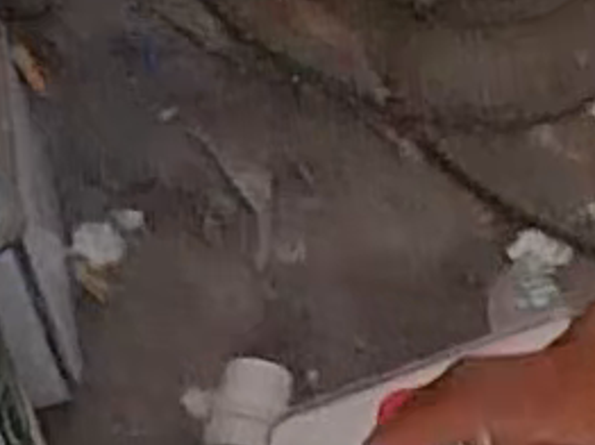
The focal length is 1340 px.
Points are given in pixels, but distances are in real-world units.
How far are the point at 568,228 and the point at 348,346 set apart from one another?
173mm

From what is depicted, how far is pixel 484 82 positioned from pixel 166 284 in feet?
0.881

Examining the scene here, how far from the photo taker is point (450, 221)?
0.887 metres

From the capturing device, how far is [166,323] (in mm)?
831

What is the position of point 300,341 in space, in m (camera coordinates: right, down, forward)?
(0.002, 0.075, 0.838)

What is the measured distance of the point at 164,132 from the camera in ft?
2.899

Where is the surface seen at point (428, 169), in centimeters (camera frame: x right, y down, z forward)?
(8.8, -3.6, 90.6)

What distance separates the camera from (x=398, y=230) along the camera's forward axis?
88.1cm

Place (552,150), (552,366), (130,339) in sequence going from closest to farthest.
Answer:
(552,366)
(130,339)
(552,150)

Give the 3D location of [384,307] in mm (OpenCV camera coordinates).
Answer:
(56, 54, 854)

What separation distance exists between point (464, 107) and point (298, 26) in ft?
0.419

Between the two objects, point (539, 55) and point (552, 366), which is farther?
point (539, 55)

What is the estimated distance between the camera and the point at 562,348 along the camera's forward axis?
15.11 inches

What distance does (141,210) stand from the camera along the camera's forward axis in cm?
86.1

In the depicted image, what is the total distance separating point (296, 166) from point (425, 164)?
89mm

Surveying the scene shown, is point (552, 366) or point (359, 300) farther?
point (359, 300)

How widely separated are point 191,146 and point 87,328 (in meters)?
0.144

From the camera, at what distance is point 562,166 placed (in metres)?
0.907

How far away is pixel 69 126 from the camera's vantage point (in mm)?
866

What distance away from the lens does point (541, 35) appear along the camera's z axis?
0.963 meters

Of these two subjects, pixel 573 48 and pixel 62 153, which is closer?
pixel 62 153

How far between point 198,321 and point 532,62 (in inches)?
12.17

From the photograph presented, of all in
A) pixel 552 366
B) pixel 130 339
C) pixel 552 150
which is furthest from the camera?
pixel 552 150
